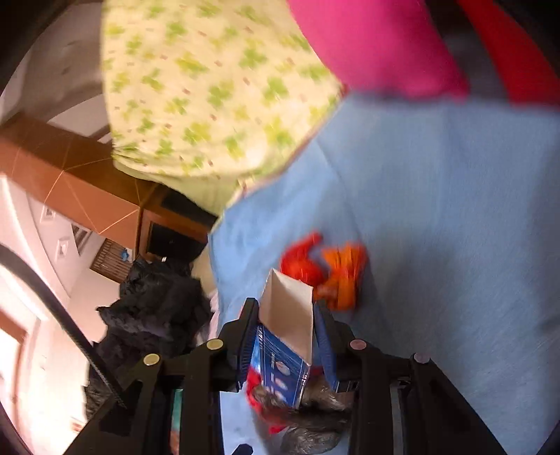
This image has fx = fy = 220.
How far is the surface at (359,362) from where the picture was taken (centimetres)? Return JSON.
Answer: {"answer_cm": 7.2}
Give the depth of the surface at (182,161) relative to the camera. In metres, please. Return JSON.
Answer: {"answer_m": 0.793}
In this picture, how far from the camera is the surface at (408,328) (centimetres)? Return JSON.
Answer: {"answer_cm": 14.9}
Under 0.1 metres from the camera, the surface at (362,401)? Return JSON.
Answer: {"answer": true}
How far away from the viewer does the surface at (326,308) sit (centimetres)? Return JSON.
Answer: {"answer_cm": 11.2}
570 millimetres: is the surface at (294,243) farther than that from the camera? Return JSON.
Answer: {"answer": false}
